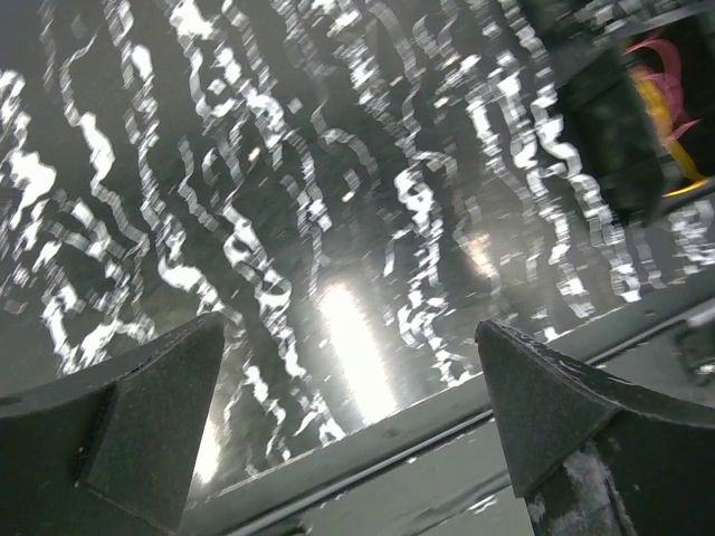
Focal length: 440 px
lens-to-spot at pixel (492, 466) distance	15.5in
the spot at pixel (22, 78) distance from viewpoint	13.6in
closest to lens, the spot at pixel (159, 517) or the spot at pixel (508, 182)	the spot at pixel (159, 517)
